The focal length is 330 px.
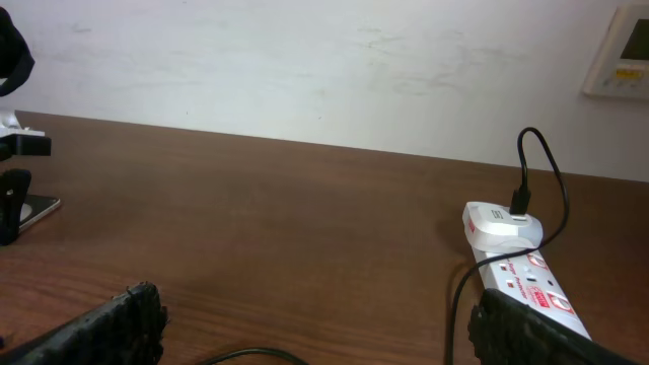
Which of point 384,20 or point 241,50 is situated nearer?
point 384,20

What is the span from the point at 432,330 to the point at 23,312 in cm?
35.2

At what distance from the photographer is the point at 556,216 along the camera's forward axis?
45.6cm

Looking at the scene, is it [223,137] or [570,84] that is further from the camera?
[223,137]

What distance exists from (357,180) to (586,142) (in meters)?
0.402

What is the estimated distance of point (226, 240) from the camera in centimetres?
37.5

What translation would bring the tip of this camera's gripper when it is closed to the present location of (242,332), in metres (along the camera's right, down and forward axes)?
(-0.066, 0.091, 0.179)

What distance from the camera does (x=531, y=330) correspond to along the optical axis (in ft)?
0.232

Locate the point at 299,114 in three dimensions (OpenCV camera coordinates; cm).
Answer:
(-4.0, -12.5, 61.1)

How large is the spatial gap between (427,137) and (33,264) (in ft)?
1.878

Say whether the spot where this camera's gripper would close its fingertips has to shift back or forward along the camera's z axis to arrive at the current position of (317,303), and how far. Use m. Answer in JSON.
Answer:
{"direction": "forward", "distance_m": 0.209}

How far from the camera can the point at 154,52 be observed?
600 mm

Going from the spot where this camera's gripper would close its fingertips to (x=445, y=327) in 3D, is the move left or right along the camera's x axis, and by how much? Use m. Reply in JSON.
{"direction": "right", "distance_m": 0.110}

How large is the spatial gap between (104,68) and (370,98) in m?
0.514

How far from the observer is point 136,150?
0.572 metres

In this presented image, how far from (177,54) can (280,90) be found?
0.650ft

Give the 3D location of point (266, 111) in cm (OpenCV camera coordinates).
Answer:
(-10.4, -13.2, 62.0)

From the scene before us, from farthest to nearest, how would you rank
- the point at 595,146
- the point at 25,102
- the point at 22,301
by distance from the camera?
the point at 25,102 > the point at 595,146 > the point at 22,301

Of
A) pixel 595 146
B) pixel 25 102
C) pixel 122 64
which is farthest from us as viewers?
pixel 25 102

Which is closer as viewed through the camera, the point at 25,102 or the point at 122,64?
the point at 122,64

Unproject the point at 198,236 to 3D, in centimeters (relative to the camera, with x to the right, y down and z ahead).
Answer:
(-14.2, 6.4, 37.8)

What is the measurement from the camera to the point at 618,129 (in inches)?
21.10

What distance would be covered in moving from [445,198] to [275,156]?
286 mm

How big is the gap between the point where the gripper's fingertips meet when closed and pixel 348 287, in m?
0.240

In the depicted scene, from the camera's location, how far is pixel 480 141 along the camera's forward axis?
1.908 ft

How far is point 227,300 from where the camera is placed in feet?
0.990

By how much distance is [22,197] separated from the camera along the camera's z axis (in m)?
0.343
